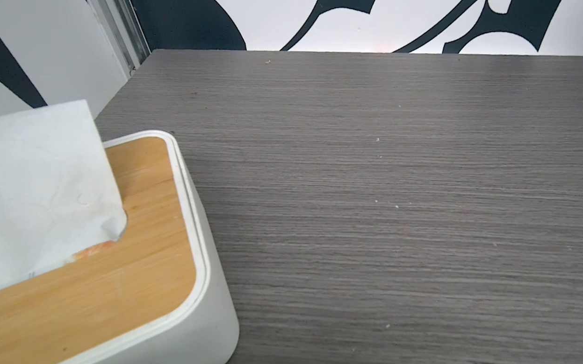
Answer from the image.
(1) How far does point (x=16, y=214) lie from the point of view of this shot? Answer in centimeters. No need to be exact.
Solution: 15
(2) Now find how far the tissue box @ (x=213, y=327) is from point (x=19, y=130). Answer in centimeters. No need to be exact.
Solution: 11
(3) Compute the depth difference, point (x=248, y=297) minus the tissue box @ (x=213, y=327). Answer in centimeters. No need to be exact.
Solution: 5
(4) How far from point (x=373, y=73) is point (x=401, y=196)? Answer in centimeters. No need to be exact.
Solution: 18
